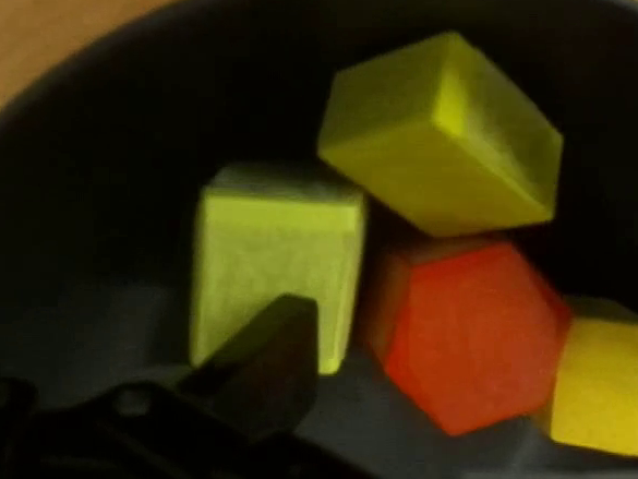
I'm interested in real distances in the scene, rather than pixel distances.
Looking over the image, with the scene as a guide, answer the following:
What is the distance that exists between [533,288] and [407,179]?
0.102 ft

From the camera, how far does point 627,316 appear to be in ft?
0.474

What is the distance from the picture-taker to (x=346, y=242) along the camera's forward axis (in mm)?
142

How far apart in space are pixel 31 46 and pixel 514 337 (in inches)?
4.40

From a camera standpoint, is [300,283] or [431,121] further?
[300,283]

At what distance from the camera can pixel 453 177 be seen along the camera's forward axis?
13.3 centimetres

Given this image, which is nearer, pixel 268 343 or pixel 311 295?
pixel 268 343

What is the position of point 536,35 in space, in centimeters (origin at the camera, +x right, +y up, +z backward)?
(3.4, 3.2, -12.4)

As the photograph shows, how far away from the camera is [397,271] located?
0.152 metres

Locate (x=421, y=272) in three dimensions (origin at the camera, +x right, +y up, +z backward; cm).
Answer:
(1.9, -0.6, -14.6)

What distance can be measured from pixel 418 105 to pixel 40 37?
0.274 ft

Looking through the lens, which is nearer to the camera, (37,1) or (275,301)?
(275,301)

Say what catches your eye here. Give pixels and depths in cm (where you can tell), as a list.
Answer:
- small yellow block (608,385)
- pale yellow block (266,256): 14.1 cm
- red block (472,337)

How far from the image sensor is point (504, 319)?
0.496 feet

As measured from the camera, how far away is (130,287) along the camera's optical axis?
0.163m

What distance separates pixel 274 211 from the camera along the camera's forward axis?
0.138m

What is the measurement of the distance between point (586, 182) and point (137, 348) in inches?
3.79

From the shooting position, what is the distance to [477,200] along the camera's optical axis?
5.45 inches
